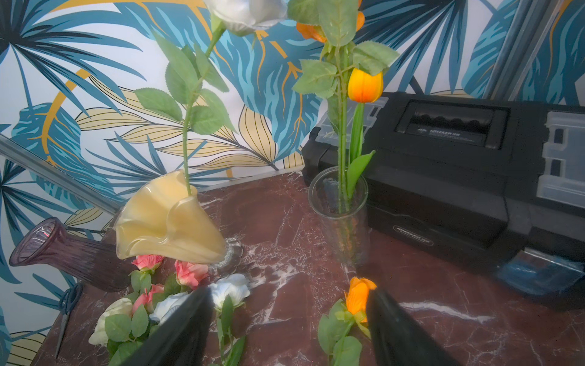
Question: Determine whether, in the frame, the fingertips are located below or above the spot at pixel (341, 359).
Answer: In the frame, the fingertips are above the spot at pixel (341, 359).

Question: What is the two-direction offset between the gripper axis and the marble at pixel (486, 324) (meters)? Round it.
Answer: The alignment correction needed for the marble at pixel (486, 324) in the gripper's own frame is 0.29 meters to the right and 0.22 meters down.

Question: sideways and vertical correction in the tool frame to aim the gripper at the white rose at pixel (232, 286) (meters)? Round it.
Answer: The sideways and vertical offset from the gripper's axis to the white rose at pixel (232, 286) is 0.11 meters to the left and 0.26 meters down.

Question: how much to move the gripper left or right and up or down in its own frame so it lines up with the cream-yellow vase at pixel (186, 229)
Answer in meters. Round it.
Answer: To center the cream-yellow vase at pixel (186, 229) on the tool axis, the gripper moves 0.17 meters to the left and 0.13 meters down.

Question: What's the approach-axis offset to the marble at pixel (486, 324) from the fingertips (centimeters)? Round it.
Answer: It's 12 centimeters.

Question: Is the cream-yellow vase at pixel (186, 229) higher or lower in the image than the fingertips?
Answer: In the image, the cream-yellow vase at pixel (186, 229) appears higher than the fingertips.

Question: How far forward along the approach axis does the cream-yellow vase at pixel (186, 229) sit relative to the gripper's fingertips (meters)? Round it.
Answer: 0.20 meters ahead.

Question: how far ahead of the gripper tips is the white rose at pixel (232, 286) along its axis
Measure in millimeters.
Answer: 208 millimeters forward.

